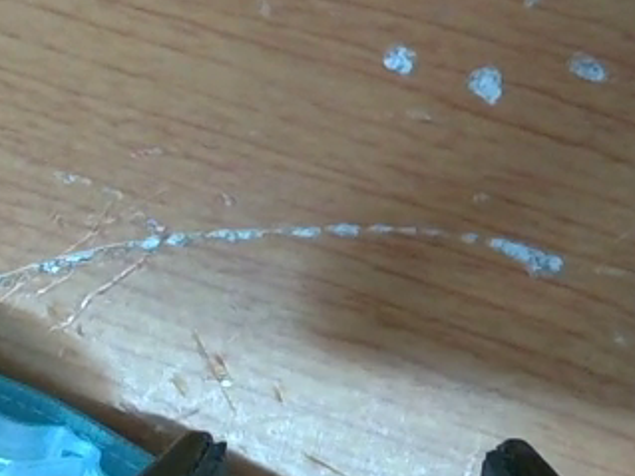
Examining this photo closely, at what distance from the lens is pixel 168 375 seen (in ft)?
0.41

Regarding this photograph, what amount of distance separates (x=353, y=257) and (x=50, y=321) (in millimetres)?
51

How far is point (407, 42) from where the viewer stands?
106mm

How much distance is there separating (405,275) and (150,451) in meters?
0.05

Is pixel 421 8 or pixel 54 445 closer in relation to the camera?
pixel 421 8

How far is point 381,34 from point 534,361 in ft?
0.17

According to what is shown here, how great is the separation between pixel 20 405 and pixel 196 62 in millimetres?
62

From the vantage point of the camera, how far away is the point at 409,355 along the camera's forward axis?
0.383 ft

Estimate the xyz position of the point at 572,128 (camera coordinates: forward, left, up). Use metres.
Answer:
(0.104, -0.035, 0.015)

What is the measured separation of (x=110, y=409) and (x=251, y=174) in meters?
0.05

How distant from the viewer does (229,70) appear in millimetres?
112

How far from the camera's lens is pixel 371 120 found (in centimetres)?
11.0

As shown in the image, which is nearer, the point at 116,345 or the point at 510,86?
the point at 510,86

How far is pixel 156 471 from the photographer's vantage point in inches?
3.15

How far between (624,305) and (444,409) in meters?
0.03

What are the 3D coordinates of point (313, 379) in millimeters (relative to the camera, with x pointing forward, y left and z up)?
(121, 0, -22)

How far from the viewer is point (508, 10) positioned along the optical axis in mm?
102

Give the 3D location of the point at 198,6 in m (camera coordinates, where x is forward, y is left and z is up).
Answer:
(0.111, 0.017, 0.033)

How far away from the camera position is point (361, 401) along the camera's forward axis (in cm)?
12.0

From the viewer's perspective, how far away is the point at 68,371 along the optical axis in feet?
0.42
